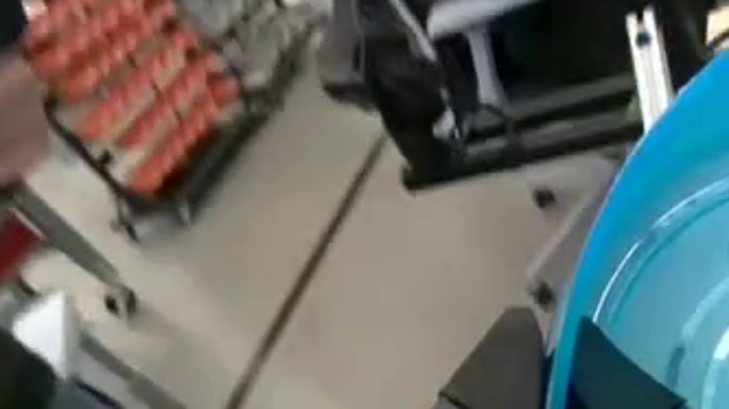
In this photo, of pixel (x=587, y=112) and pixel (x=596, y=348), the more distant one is pixel (x=587, y=112).
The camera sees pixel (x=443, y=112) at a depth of 23.8 in.
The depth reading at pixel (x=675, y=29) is 17.9 in.
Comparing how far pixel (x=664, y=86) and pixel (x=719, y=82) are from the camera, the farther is pixel (x=664, y=86).
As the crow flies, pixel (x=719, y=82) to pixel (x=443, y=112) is 19.6 in.
